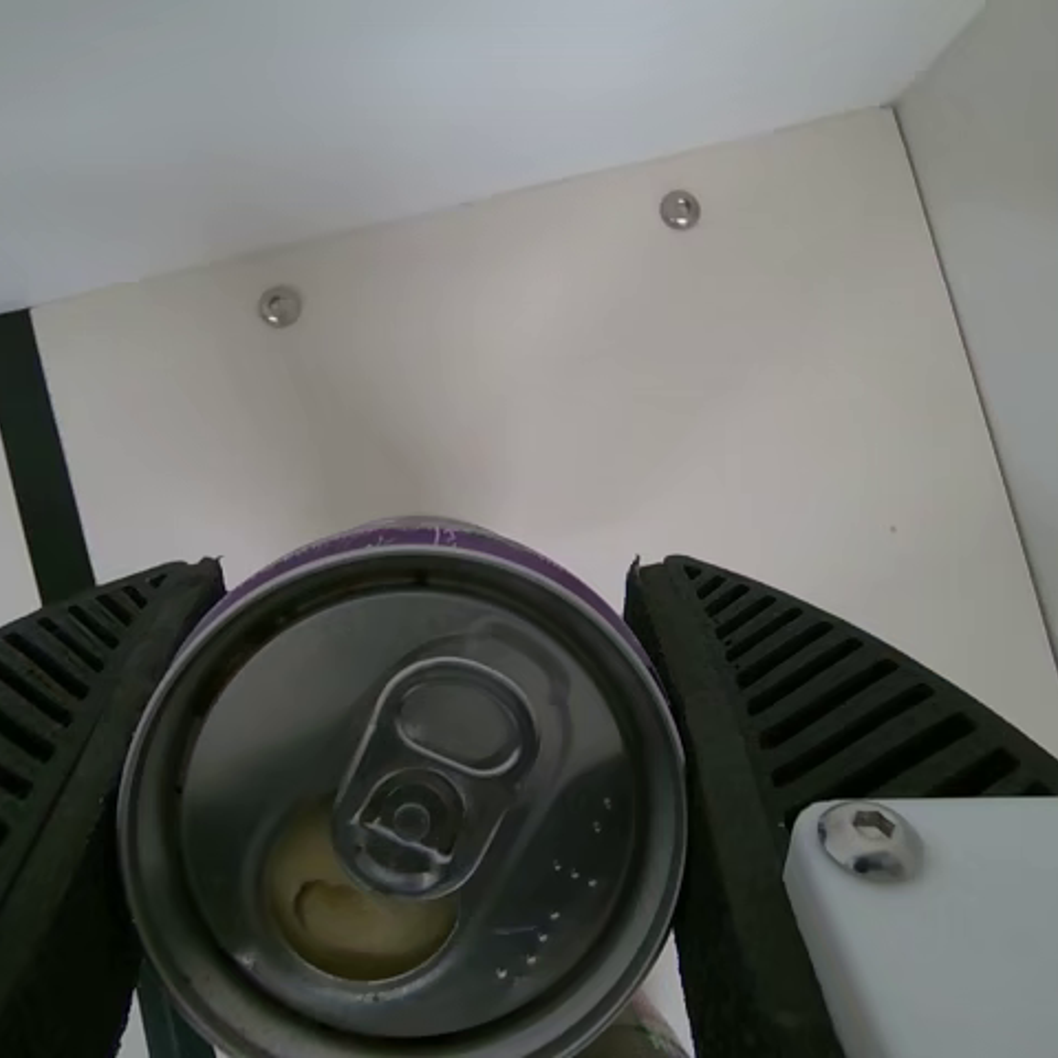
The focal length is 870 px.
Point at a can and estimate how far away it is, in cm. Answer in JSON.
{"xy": [406, 805], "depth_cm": 8.3}
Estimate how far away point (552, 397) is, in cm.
28.8
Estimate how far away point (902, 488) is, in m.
0.292
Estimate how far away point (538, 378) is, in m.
0.288
